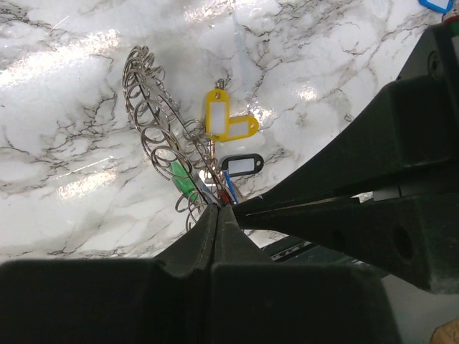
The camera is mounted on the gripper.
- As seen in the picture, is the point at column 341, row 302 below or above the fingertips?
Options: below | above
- below
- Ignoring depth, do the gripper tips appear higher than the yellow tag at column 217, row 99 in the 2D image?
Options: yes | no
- no
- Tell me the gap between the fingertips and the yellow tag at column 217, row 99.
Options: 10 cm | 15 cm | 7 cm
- 15 cm
